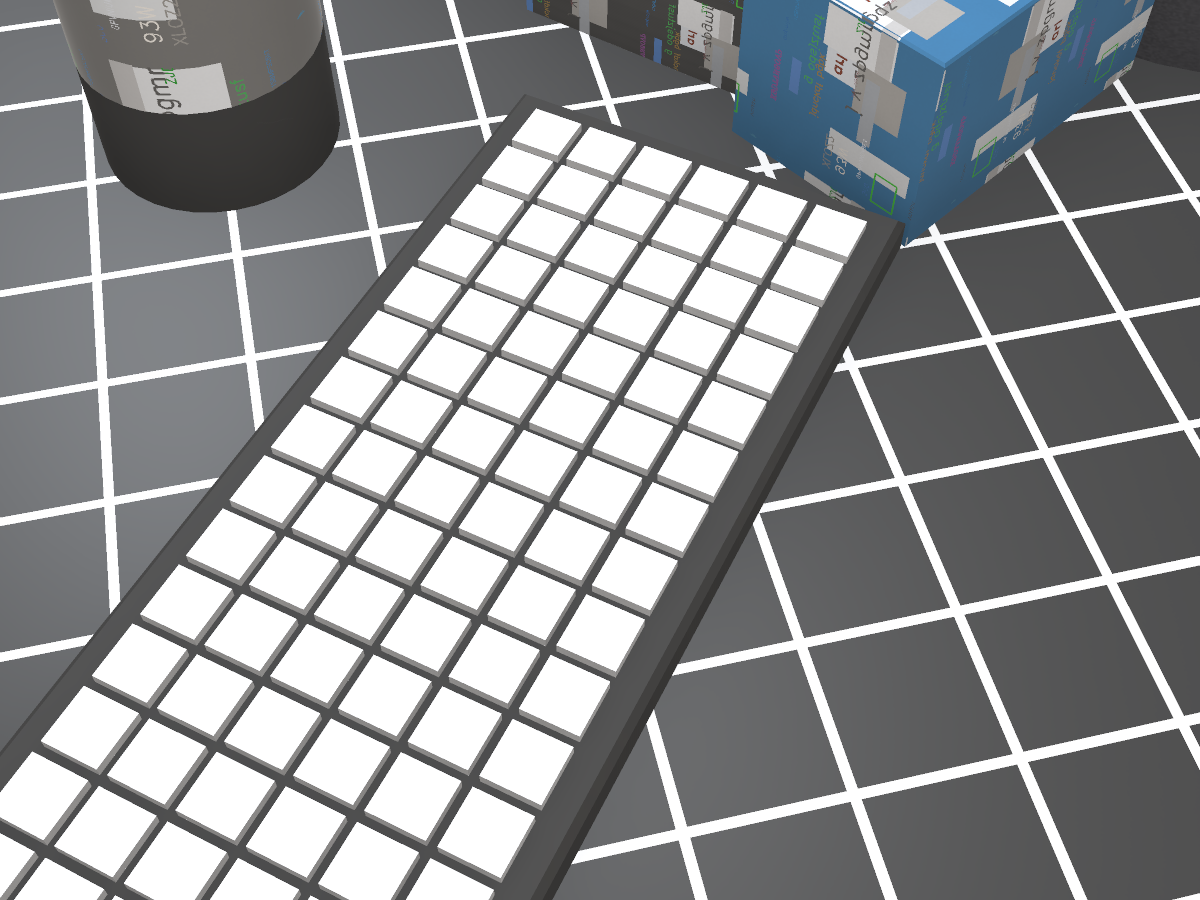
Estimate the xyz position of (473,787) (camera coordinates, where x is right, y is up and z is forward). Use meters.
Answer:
(-0.029, -0.077, 0.353)

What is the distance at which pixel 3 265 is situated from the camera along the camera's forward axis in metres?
0.473

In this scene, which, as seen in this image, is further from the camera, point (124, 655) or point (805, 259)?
point (805, 259)

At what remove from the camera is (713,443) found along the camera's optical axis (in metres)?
0.412

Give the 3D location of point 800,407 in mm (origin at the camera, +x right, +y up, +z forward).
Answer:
(55, 12, 424)

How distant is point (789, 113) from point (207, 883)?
0.929 ft

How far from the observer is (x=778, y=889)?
357mm

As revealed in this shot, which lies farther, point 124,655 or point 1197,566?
point 1197,566

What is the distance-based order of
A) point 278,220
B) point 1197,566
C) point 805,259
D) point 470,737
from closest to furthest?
point 470,737 → point 1197,566 → point 805,259 → point 278,220

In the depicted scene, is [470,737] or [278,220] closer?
[470,737]

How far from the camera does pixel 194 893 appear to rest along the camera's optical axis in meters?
0.339

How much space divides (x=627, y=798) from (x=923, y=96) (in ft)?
0.688

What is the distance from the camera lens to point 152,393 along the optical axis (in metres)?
0.443

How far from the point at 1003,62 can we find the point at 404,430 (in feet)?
0.661

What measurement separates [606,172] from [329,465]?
131 millimetres

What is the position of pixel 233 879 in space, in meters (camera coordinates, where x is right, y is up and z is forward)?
(-0.080, -0.094, 0.340)

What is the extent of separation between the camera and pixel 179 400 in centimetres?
44.2

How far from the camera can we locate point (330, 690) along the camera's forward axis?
36.8 centimetres

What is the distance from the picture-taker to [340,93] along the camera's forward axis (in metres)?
0.520

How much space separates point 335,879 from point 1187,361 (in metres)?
0.280

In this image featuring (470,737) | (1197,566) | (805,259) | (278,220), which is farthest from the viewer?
(278,220)

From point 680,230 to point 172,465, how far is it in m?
0.160

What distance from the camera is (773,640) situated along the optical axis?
39.6cm
